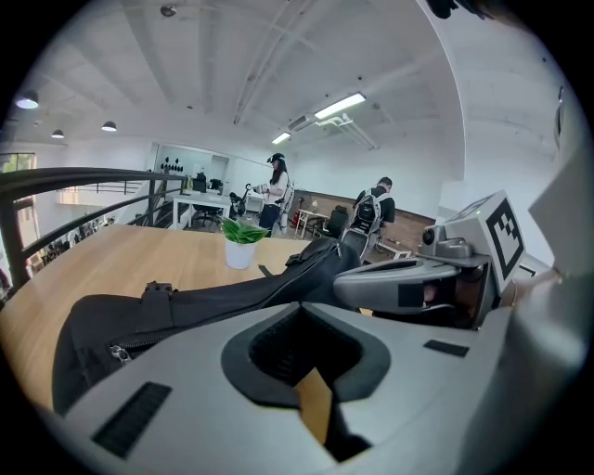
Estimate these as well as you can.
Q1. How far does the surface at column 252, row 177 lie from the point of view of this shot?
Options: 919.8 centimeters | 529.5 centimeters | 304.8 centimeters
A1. 529.5 centimeters

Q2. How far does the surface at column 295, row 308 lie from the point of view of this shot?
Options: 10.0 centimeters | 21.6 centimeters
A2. 10.0 centimeters

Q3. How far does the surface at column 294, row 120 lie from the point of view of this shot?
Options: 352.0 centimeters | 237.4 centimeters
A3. 352.0 centimeters

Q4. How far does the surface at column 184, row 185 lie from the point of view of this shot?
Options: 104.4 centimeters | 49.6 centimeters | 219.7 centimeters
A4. 219.7 centimeters

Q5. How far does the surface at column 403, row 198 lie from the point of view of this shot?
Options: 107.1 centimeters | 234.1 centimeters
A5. 234.1 centimeters

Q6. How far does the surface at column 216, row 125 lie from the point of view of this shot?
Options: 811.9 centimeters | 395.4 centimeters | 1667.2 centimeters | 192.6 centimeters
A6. 395.4 centimeters

